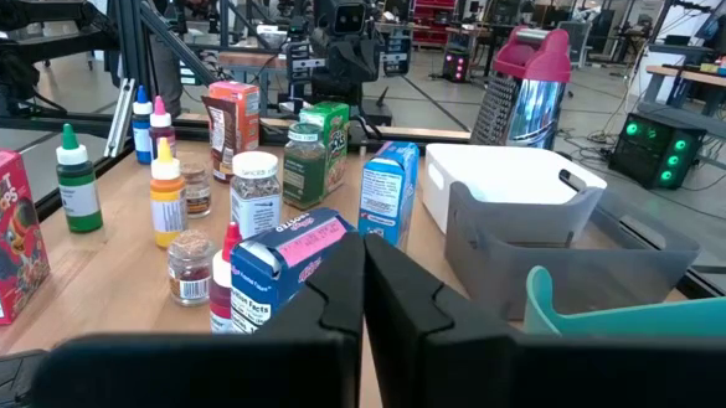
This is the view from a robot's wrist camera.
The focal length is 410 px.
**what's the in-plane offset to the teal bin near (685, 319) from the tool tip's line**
right 0.249 m, then down 0.139 m

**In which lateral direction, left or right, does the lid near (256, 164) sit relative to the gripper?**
left

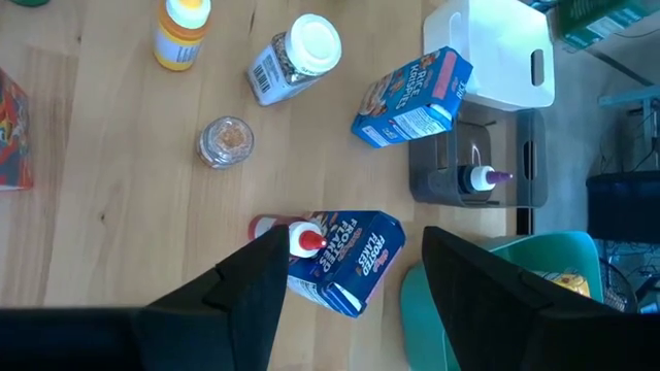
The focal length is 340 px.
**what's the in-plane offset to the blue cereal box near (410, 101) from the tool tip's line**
right 0.068 m, then up 0.016 m

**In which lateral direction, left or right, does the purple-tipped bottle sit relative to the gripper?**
right

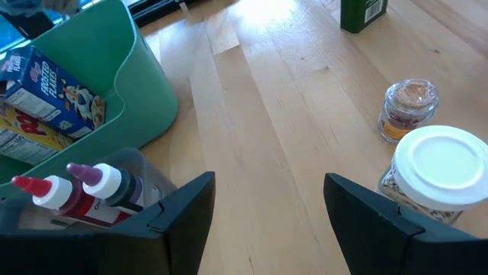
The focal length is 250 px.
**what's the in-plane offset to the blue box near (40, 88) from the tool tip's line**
left 0.264 m, then up 0.012 m

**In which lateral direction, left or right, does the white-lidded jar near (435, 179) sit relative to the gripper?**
right

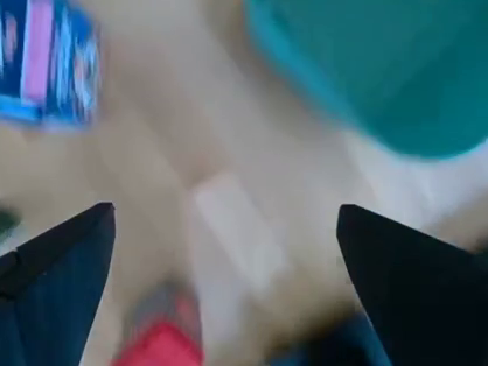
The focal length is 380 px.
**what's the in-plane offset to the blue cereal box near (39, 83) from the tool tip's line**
left 0.094 m, then up 0.021 m

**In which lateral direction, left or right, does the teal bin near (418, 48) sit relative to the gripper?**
right

